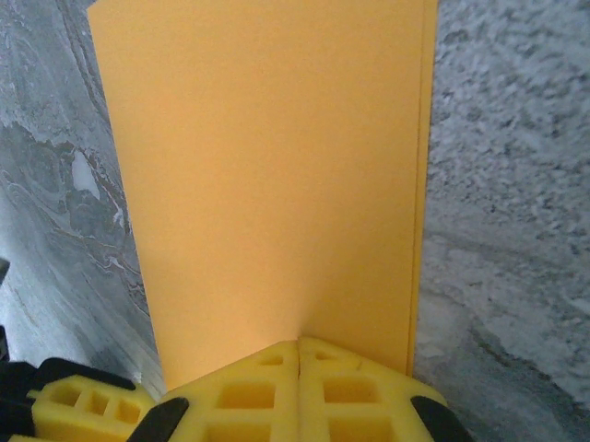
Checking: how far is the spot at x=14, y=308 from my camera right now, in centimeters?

27.1 cm

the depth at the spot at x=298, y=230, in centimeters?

8.4 cm

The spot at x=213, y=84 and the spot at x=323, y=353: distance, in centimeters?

6.9 cm

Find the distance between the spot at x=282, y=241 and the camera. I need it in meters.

0.087 m

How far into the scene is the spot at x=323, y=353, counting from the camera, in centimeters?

8.2 cm

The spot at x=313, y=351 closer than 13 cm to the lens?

Yes

